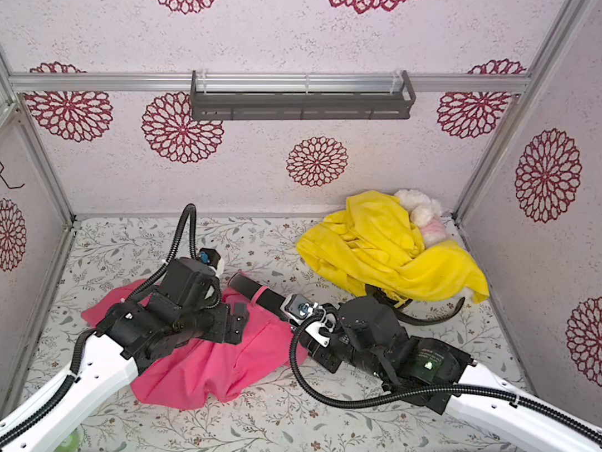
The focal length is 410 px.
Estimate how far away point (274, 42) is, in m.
0.89
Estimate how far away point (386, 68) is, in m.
0.94
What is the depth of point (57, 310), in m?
1.03
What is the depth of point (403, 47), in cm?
90.2
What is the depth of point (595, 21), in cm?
80.1
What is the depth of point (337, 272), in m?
1.06
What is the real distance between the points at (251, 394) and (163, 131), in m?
0.68
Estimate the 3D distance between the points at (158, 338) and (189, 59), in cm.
67.1
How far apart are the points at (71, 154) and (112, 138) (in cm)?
13.0
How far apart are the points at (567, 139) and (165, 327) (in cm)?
92.1
